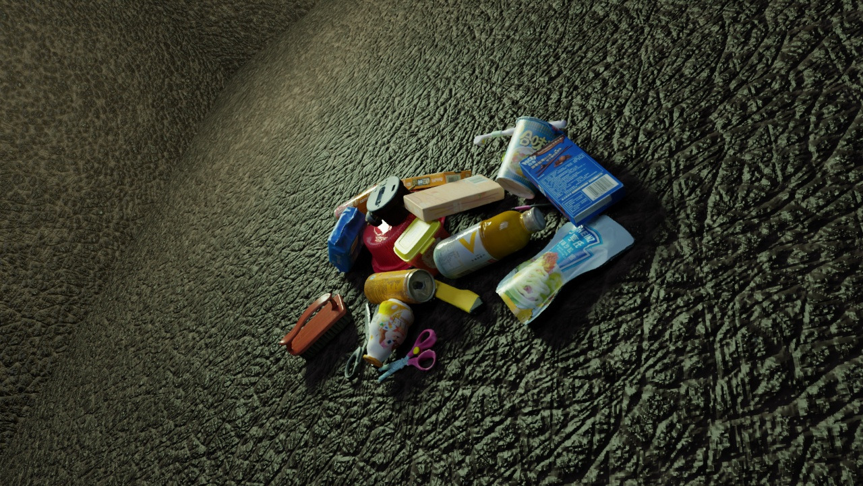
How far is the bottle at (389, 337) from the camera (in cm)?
102.1
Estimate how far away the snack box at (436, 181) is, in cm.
120.7
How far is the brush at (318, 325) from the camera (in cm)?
118.3
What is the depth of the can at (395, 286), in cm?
106.8
